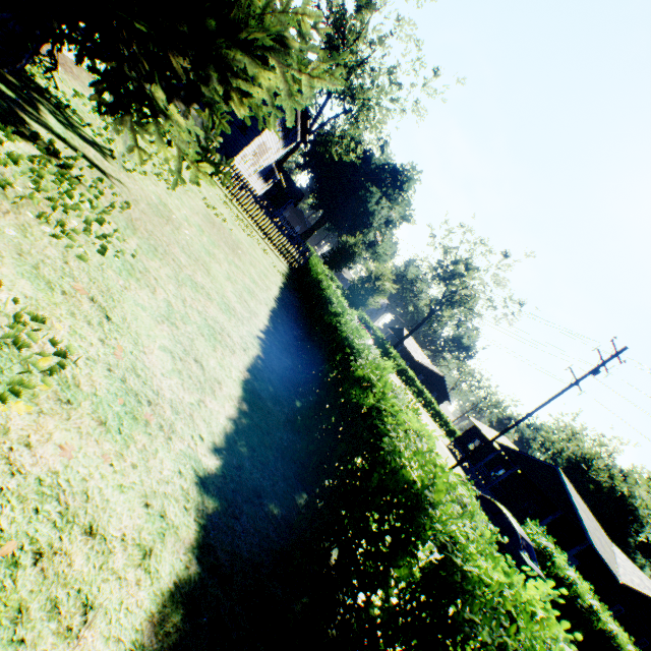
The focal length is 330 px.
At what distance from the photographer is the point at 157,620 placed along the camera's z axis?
6.47 feet

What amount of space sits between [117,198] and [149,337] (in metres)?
3.45

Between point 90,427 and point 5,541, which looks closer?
point 5,541

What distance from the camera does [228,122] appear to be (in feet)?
77.2

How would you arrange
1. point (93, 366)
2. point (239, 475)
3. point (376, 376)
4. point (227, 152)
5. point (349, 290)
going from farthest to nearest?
1. point (227, 152)
2. point (349, 290)
3. point (376, 376)
4. point (239, 475)
5. point (93, 366)

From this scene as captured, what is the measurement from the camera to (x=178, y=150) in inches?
225

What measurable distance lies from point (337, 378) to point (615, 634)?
26863 millimetres

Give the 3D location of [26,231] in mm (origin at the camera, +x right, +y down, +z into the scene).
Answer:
(-3006, -947, 3277)

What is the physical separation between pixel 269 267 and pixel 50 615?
14.5 meters

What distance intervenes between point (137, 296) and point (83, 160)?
11.1 feet

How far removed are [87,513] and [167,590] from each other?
726 mm

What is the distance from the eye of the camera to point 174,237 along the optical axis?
272 inches

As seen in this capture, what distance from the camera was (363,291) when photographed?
21.1 meters

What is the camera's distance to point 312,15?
4.20m

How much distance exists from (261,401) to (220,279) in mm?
3679

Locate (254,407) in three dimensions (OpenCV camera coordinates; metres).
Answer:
(-1.05, 1.22, 4.85)

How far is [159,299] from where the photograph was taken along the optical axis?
15.1 feet

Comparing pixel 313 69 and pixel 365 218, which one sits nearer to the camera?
pixel 313 69

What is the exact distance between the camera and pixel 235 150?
24.0 meters

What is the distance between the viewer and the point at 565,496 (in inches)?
987

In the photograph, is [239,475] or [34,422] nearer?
[34,422]

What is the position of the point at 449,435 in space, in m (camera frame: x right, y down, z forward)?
(22.33, 19.94, 58.81)

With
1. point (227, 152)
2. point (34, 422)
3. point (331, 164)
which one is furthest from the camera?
point (331, 164)
